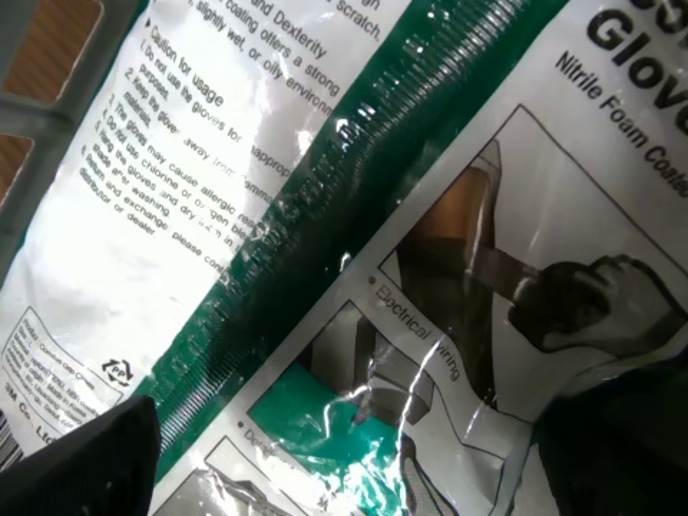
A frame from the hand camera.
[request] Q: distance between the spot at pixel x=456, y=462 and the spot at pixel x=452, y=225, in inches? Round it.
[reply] roughly 2in
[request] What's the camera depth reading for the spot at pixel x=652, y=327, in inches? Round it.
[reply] roughly 3in
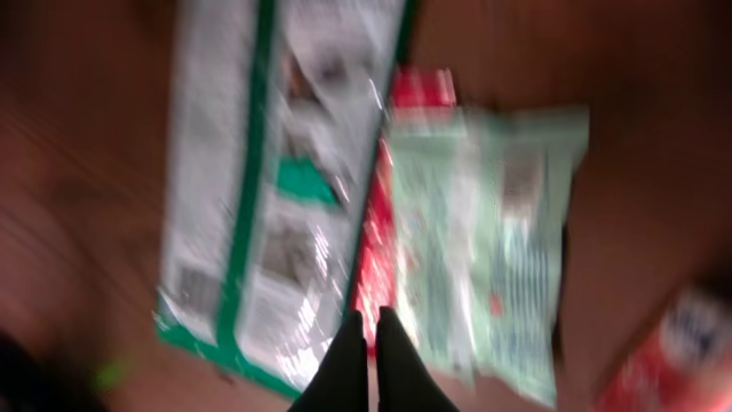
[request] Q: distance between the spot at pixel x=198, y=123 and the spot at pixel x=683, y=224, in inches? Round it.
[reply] roughly 10in
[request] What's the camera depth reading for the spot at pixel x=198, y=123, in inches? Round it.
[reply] roughly 9in
